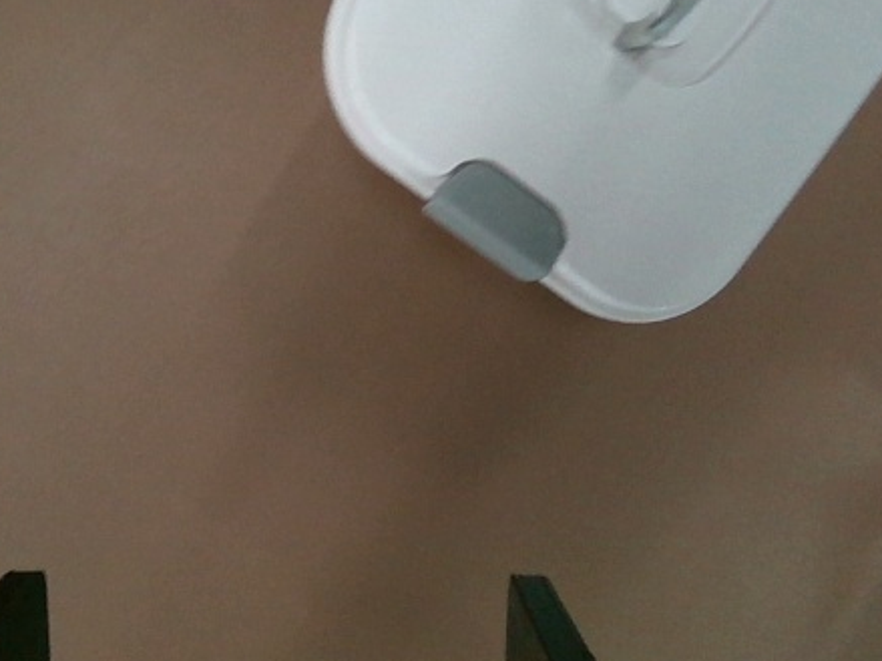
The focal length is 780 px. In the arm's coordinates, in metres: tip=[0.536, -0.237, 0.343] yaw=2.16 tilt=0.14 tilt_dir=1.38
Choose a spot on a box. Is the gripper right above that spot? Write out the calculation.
Box: at (645, 49)
Spot straight below the gripper: (259, 298)
Error right in the image ≈ 0.181 m
Error up in the image ≈ 0.135 m
Image right, in the arm's axes = (cos(yaw), sin(yaw)) = (cos(2.16), sin(2.16)) = (-0.556, 0.831)
Image up, in the arm's axes = (-sin(yaw), cos(yaw)) = (-0.831, -0.556)
Move = error right · image right + error up · image up = 0.181 · (-0.556, 0.831) + 0.135 · (-0.831, -0.556) = (-0.213, 0.075) m
Goal = tip + move = (0.536, -0.237) + (-0.213, 0.075) = (0.323, -0.162) m
Length of the move = √((-0.213)² + 0.075²) = 0.226 m
Lined up (within 0.02 m)? 0.226 ≥ 0.02, so no
